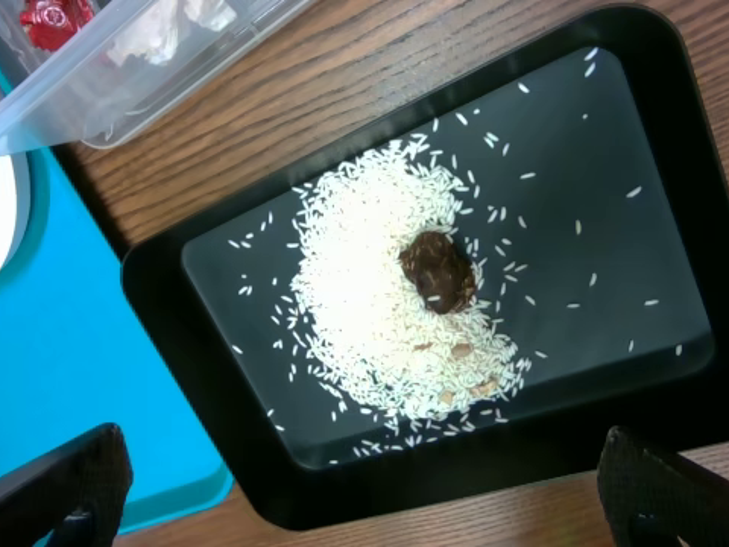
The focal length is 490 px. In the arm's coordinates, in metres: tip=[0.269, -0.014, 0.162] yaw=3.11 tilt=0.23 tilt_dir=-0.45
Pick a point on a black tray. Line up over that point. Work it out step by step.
Black tray: at (606, 131)
Going straight down, the gripper lands at: (431, 239)
Gap right in the picture: about 0.073 m
Gap up in the picture: about 0.052 m
Picture right, in the arm's axes = (cos(yaw), sin(yaw)) = (cos(3.11), sin(3.11)) = (-1.000, 0.032)
Picture up, in the arm's axes = (-sin(yaw), cos(yaw)) = (-0.032, -1.000)
Move = gap right * picture right + gap up * picture up = 0.073 * (-1.000, 0.032) + 0.052 * (-0.032, -1.000) = (-0.075, -0.050) m
New position = tip + move = (0.269, -0.014) + (-0.075, -0.050) = (0.194, -0.064) m
Length of the move = sqrt((-0.075)^2 + (-0.050)^2) = 0.090 m
Lined up before moving (within 0.02 m)? 0.090 >= 0.02, so no
